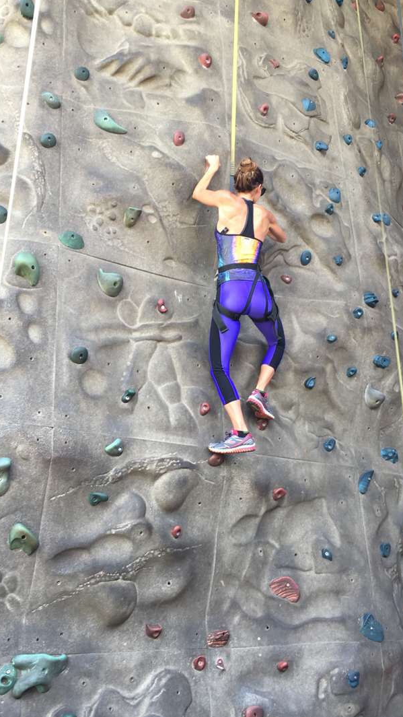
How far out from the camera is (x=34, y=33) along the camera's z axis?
411 centimetres

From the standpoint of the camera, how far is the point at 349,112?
5.56 meters

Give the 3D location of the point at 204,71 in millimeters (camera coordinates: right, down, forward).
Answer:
(18, -1494, 4795)

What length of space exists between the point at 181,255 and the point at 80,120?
0.79 metres

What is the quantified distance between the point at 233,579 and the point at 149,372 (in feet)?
3.40

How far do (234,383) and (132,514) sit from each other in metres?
0.88

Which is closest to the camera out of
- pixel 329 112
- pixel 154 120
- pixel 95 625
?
pixel 95 625

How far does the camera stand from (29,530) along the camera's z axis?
3.74 metres

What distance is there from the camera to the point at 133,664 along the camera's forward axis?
155 inches

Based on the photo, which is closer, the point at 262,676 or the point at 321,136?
the point at 262,676

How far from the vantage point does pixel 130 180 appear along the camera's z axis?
4402mm

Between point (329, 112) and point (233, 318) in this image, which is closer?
point (233, 318)

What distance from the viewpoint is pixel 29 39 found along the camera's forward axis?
14.2ft

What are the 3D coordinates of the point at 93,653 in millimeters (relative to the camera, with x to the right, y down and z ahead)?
(-447, 1225, 3841)

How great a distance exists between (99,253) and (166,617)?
1657 millimetres

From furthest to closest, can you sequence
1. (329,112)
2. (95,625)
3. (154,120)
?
1. (329,112)
2. (154,120)
3. (95,625)

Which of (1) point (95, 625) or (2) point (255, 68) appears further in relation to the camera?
(2) point (255, 68)

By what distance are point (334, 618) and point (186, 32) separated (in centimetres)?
308

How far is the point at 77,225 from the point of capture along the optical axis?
4194 mm

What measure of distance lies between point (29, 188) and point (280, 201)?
1.46 metres

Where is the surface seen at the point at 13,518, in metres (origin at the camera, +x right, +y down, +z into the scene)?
(-0.76, 0.65, 3.76)

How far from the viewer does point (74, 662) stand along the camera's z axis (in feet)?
12.4

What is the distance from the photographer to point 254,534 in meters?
4.40
